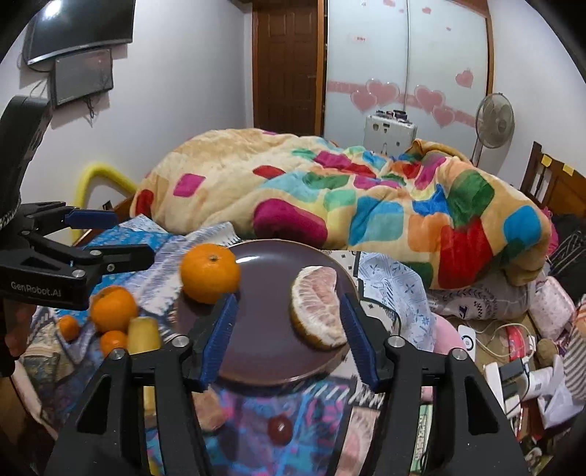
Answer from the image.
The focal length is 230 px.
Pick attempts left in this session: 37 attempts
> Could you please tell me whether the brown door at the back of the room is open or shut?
It is shut.
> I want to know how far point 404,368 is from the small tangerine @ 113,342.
Around 0.240 meters.
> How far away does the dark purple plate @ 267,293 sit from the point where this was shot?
Around 0.255 meters.
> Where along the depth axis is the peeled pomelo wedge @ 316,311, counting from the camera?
Around 0.205 meters.
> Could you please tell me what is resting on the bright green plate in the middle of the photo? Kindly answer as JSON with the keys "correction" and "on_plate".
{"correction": "The plate is dark purplish-brown, not bright green.", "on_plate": ["a round orange fruit", "a peeled citrus wedge"]}
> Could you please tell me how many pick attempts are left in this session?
There are 37 attempts left in this session.
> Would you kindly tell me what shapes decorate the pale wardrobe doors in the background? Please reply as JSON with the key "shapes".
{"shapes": "pink hearts"}
